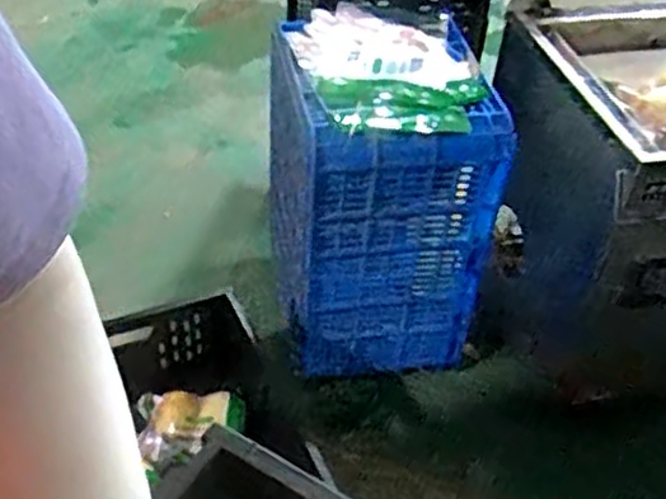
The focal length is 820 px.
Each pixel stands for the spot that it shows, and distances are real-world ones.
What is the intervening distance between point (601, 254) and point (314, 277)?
1.675 feet

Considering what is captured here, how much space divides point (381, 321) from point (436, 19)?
554 mm

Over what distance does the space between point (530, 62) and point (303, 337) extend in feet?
2.059

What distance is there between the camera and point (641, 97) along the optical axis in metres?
1.286

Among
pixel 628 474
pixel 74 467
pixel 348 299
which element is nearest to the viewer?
pixel 74 467

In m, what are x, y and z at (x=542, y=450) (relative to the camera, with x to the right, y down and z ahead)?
(0.424, 0.406, 1.643)

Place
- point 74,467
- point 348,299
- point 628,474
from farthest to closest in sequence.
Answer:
1. point 628,474
2. point 348,299
3. point 74,467

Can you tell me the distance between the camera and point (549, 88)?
132.0cm

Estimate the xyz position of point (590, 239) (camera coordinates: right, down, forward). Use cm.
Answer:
(45.8, -1.8, 144.9)

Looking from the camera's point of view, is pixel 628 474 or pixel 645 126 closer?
pixel 645 126

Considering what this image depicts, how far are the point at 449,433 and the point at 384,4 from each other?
0.859 metres

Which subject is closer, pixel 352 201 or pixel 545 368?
pixel 352 201

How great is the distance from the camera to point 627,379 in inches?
63.49

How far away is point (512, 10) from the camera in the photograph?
1458mm

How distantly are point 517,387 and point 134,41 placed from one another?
1542 millimetres

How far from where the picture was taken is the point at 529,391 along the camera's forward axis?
1670 mm

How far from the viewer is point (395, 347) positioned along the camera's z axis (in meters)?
1.568

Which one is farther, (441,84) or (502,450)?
(502,450)

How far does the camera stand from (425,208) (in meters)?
1.347

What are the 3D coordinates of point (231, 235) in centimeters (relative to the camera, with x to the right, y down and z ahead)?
(-25.7, -3.5, 209.8)

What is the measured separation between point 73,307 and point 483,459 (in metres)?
1.386

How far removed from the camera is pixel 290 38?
4.547 feet

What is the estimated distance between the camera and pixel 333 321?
1480 millimetres
